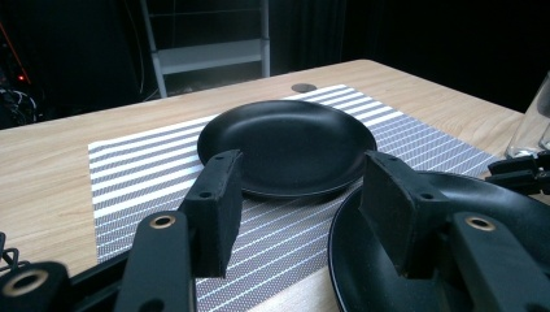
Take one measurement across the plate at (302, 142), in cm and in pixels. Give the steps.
Physical size ≈ 20.6 cm
Edge pixels: (197, 148), (375, 148)
Size in the image = 375 − 197 = 178 px
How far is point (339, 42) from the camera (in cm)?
252.1
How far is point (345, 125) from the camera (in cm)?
38.3
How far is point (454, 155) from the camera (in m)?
0.361
